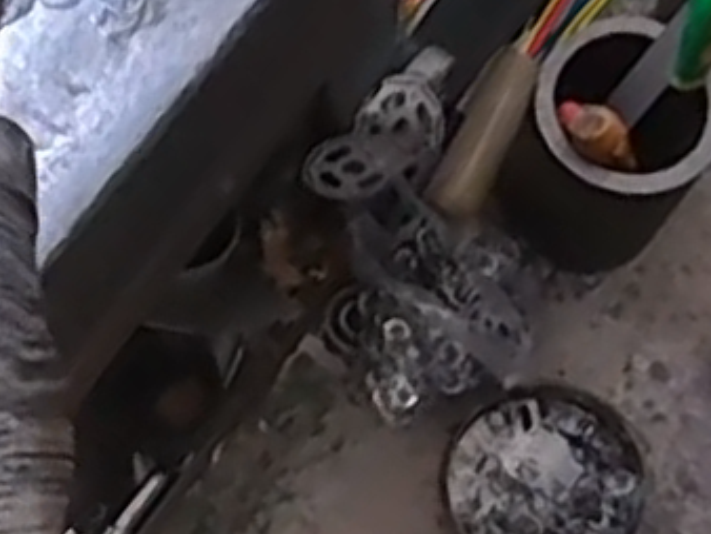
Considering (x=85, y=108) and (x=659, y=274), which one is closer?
(x=85, y=108)

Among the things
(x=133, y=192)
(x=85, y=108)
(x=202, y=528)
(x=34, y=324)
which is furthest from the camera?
(x=202, y=528)

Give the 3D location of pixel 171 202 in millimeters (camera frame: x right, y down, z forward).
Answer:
(-103, -36, 733)

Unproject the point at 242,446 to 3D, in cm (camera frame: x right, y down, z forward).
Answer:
(-7.3, 11.6, 84.8)

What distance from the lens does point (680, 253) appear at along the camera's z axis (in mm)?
908

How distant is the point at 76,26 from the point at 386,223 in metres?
0.384

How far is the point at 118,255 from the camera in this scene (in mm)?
738

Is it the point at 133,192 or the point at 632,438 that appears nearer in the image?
the point at 133,192

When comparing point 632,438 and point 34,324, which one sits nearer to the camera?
point 34,324

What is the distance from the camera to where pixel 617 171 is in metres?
0.776

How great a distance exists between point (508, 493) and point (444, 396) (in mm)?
78

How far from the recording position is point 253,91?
2.441 feet

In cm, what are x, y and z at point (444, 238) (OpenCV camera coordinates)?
(5.7, -1.8, 84.4)

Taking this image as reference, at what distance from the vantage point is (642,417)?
0.864 metres

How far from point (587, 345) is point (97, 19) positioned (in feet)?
1.653

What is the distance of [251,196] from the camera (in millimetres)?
745

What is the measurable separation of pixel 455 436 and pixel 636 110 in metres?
0.234

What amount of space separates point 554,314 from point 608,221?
7.8 cm

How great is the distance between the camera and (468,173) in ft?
2.841

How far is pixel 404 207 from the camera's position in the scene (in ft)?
2.704

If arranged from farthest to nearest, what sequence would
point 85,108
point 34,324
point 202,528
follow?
point 202,528 > point 85,108 > point 34,324

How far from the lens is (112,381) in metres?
0.756

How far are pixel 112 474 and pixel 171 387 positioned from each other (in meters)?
0.064
